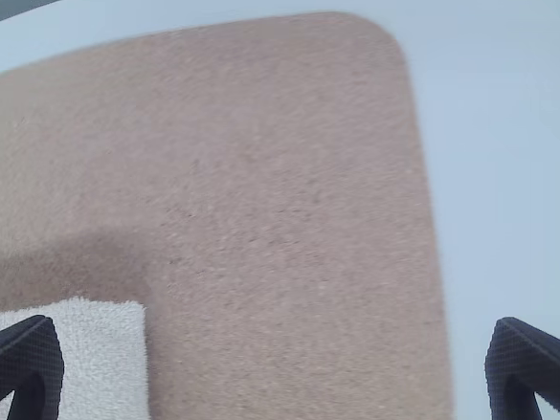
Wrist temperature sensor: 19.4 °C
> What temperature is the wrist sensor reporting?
The wrist sensor reports 19.4 °C.
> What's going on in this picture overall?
The camera is looking down at a brownish-pink, textured mat or cloth lying on a pale bluish-white surface. A white, fuzzy piece of material sits on it at the lower left, and dark gripper fingers show at the bottom left and right edges.
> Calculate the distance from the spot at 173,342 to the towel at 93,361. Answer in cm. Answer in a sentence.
They're about 4.4 centimetres apart.
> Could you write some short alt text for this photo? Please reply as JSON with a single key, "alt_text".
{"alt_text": "Close view from a gripper camera of a brownish-pink textured mat on a pale surface, with a white fuzzy cloth-like piece at the lower left."}
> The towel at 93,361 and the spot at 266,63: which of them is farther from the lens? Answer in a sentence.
The spot at 266,63 is deeper.
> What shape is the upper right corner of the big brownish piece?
It is rounded.
